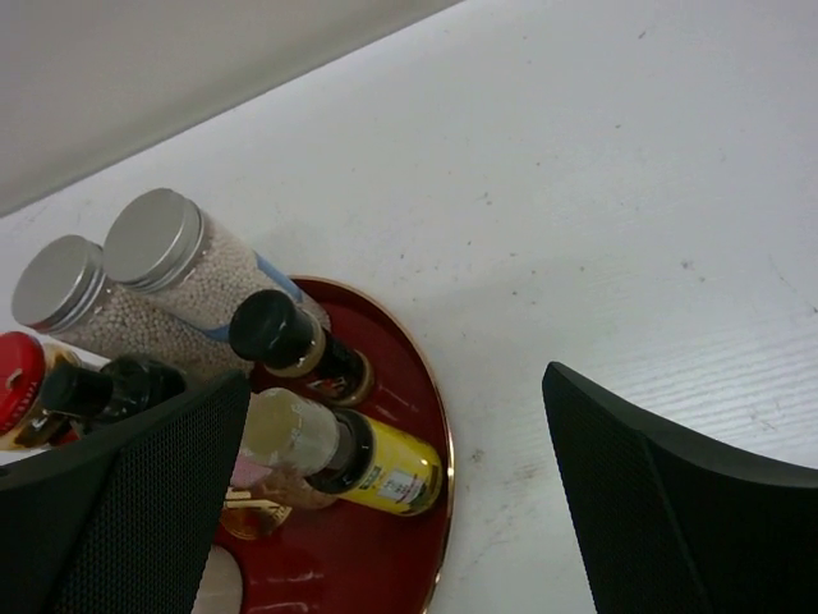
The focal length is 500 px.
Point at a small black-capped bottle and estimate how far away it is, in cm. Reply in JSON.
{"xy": [274, 333], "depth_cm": 25.7}
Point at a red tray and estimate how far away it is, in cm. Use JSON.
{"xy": [348, 557], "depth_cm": 30.4}
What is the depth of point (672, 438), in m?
0.087
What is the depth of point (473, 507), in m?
0.291
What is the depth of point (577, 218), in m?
0.343
